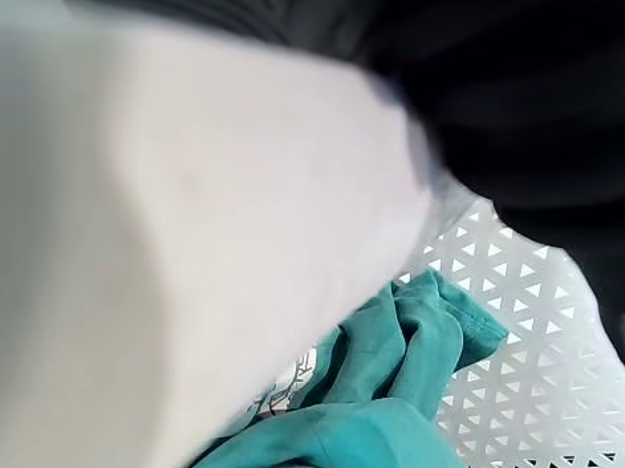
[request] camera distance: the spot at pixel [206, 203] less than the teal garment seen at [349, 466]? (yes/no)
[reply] yes
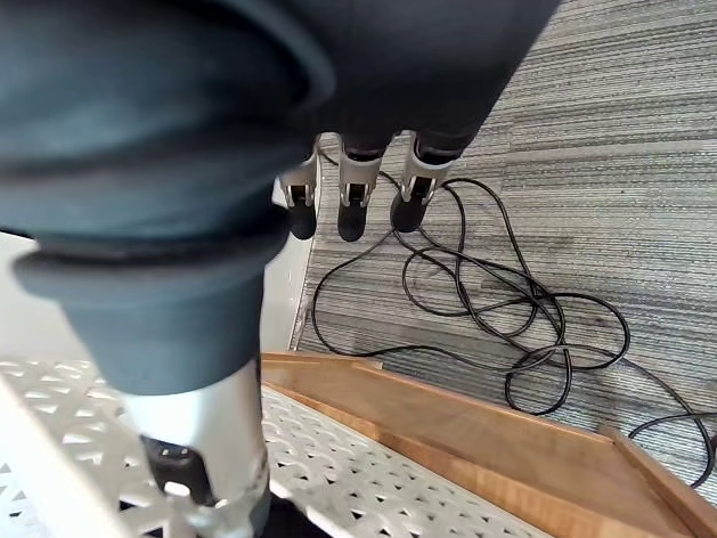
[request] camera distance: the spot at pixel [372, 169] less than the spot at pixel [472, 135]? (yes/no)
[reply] no
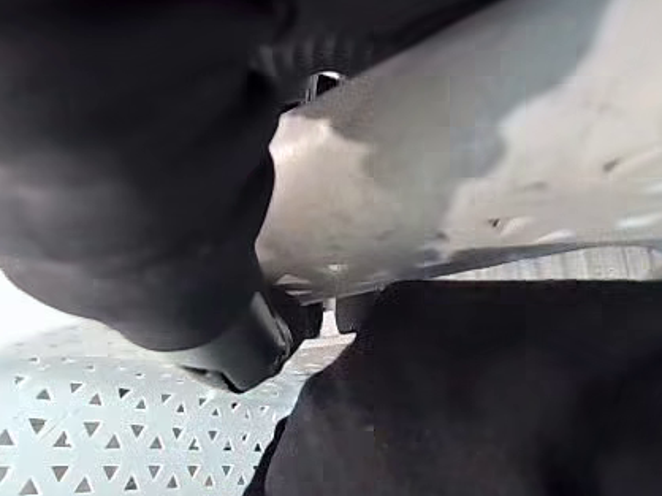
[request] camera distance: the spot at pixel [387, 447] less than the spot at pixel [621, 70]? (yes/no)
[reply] no
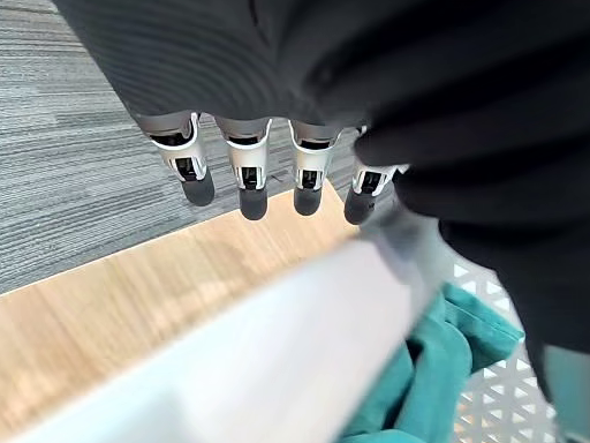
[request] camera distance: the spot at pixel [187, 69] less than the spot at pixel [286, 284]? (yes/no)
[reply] yes
